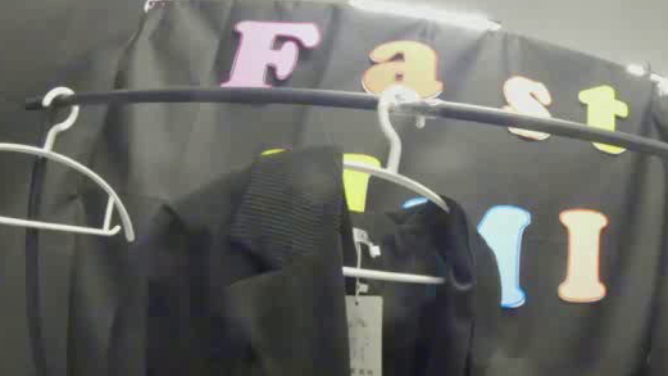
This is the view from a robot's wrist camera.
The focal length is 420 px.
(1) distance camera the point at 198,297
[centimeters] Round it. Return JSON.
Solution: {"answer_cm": 25}
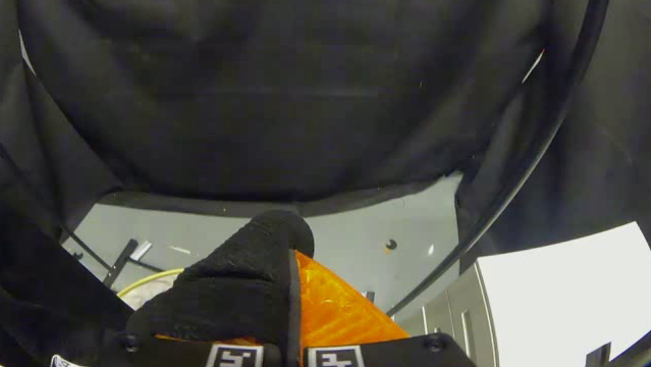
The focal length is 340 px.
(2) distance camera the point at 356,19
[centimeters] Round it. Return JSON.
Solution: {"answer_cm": 78}
